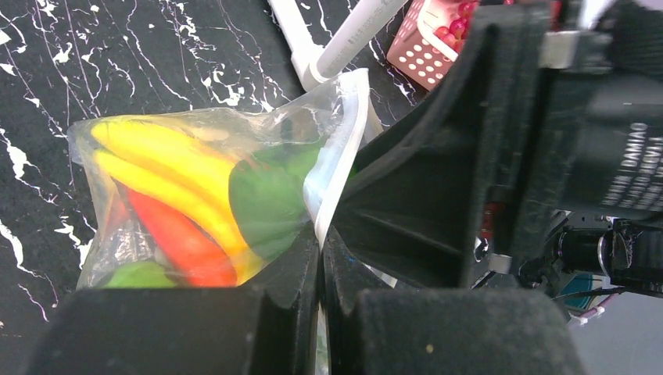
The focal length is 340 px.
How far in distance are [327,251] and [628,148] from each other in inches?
4.03

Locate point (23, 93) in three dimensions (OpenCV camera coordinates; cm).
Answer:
(-26.3, -8.5, 29.0)

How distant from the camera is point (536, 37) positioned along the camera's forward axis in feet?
0.29

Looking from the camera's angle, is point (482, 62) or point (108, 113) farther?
point (108, 113)

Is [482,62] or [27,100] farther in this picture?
[27,100]

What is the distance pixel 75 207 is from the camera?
0.29 metres

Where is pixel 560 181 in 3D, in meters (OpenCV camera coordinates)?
(0.077, -0.003, 0.109)

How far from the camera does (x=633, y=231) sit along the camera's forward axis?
14.95 inches

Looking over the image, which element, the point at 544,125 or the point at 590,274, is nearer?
the point at 544,125

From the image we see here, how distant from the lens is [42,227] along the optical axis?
286 millimetres

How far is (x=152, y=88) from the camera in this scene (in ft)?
1.06

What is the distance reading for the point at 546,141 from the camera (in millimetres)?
106

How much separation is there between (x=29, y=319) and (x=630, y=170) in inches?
15.77

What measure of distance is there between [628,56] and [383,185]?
0.09 metres

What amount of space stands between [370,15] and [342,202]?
0.16 m

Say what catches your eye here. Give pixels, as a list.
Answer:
- pale green toy [137,273]

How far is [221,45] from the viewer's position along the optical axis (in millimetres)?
350

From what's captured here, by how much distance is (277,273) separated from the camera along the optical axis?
9.0cm
